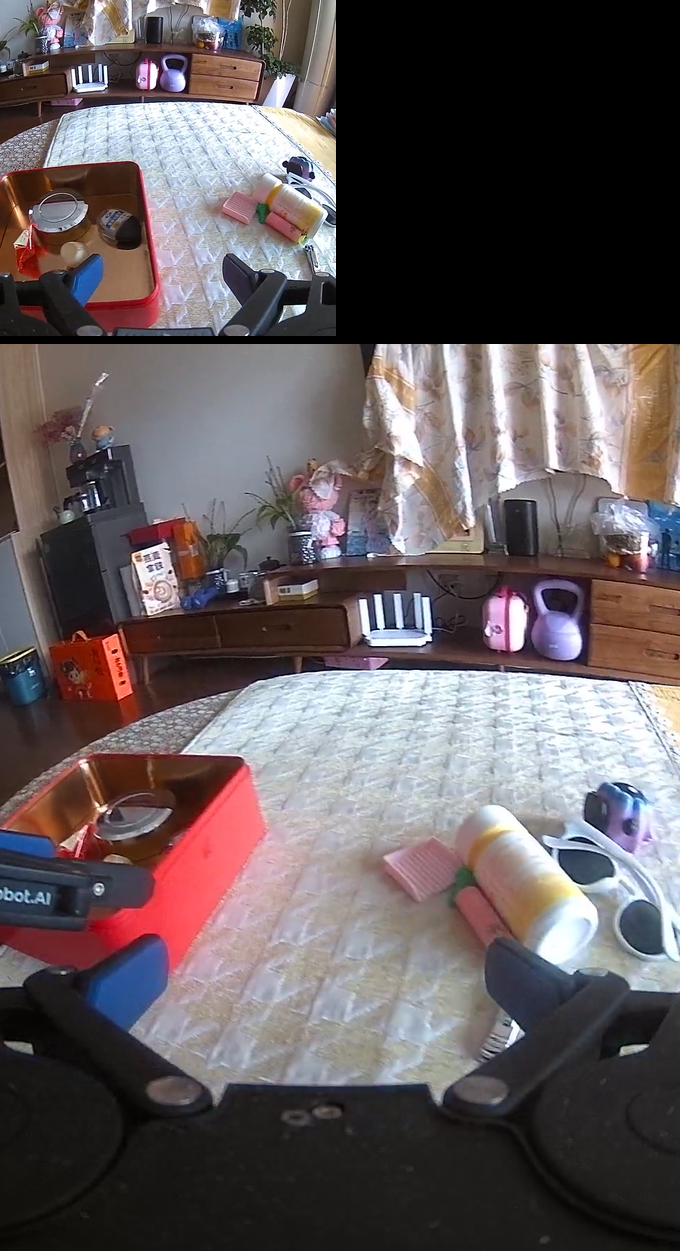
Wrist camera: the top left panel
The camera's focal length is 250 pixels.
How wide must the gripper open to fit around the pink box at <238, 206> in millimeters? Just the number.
44
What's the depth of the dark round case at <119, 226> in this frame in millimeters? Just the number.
274
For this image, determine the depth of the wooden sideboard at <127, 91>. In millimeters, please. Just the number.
1601
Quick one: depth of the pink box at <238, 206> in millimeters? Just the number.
335
